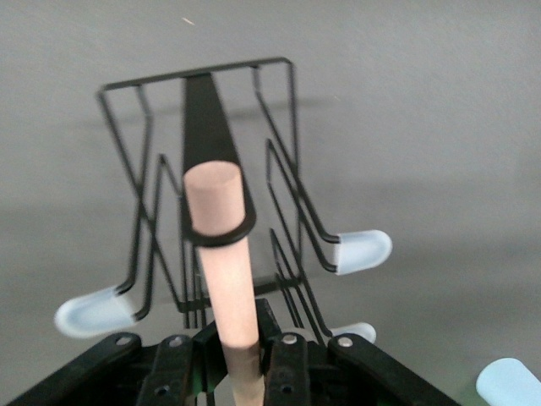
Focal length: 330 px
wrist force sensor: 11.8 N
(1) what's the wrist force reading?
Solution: 11.8 N
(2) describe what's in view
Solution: A black wire rack with pale-tipped prongs sits on a grey surface, with a light wooden rod through its loop and black gripper parts at the bottom.
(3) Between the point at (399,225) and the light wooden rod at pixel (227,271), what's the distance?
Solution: Somewhere around 0.342 metres.
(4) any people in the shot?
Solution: no, none visible
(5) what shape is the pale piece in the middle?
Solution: a long cylinder
